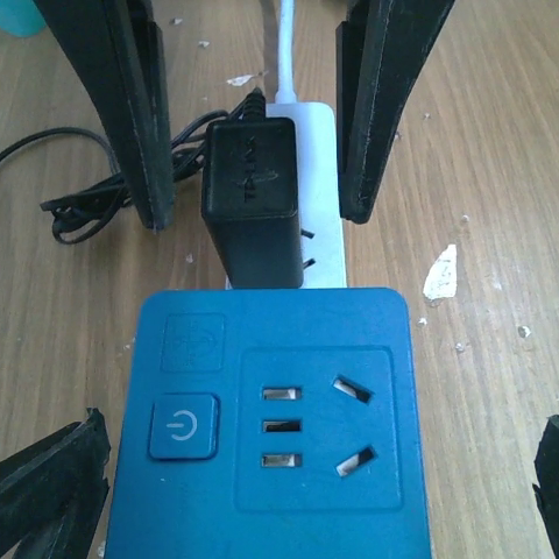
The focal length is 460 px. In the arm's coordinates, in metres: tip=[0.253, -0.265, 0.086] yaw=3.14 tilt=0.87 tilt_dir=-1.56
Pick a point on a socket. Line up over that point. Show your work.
Socket: pixel (273, 439)
Spot straight below the gripper: (319, 448)
Offset right in the picture ≈ -0.008 m
Offset up in the picture ≈ 0.001 m
Picture right, in the arm's axes = (cos(yaw), sin(yaw)) = (cos(3.14), sin(3.14)) = (-1.000, 0.002)
Picture up, in the arm's axes = (-sin(yaw), cos(yaw)) = (-0.002, -1.000)
Move = offset right × picture right + offset up × picture up = -0.008 × (-1.000, 0.002) + 0.001 × (-0.002, -1.000) = (0.008, -0.001) m
Target = tip + move = (0.253, -0.265) + (0.008, -0.001) = (0.261, -0.266) m
Length of the move = √(0.008² + (-0.001)²) = 0.008 m
Lined up before moving (within 0.02 m)? 0.008 < 0.02, so yes
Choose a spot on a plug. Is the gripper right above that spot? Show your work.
Plug: pixel (249, 183)
Spot straight below the gripper: (319, 448)
Offset right in the picture ≈ -0.018 m
Offset up in the picture ≈ 0.068 m
Picture right, in the arm's axes = (cos(yaw), sin(yaw)) = (cos(3.14), sin(3.14)) = (-1.000, 0.002)
Picture up, in the arm's axes = (-sin(yaw), cos(yaw)) = (-0.002, -1.000)
Move = offset right × picture right + offset up × picture up = -0.018 × (-1.000, 0.002) + 0.068 × (-0.002, -1.000) = (0.018, -0.068) m
Target = tip + move = (0.253, -0.265) + (0.018, -0.068) = (0.271, -0.333) m
Length of the move = √(0.018² + (-0.068)²) = 0.070 m
Lined up (within 0.02 m)? 0.070 ≥ 0.02, so no
